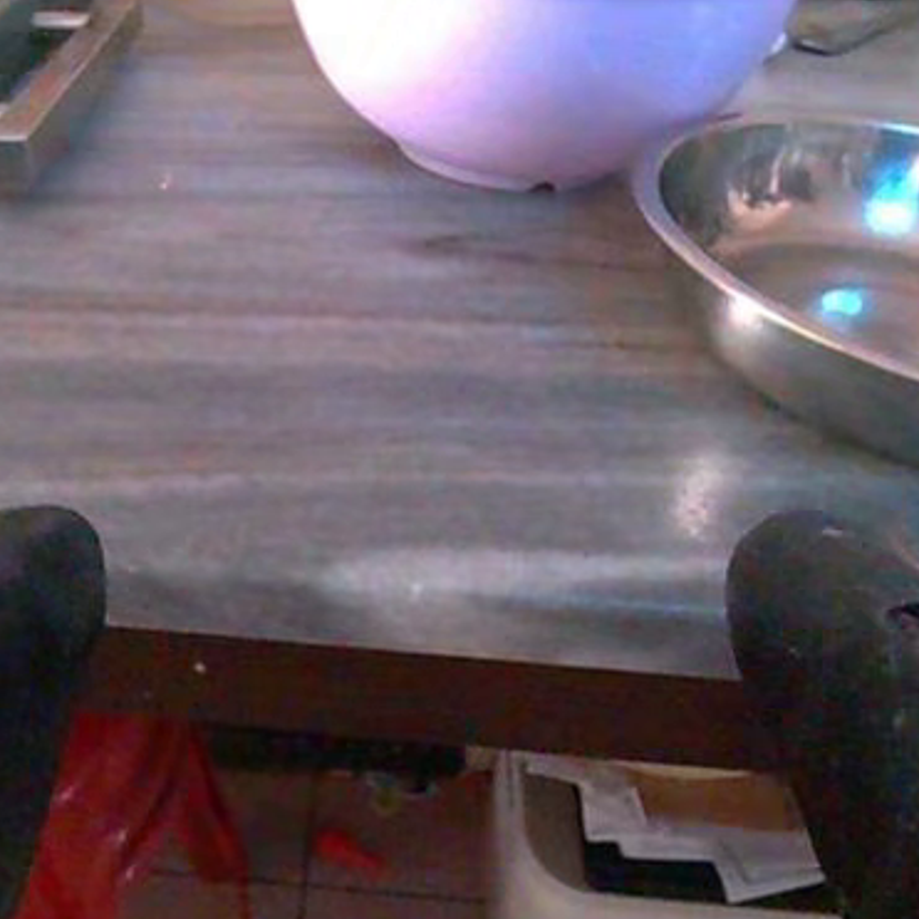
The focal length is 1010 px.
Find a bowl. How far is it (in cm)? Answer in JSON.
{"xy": [546, 28], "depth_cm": 22.1}
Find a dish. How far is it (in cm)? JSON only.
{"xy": [917, 288], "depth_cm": 23.9}
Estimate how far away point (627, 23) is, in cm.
22.0
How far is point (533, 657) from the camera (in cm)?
17.1
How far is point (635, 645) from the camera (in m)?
0.170
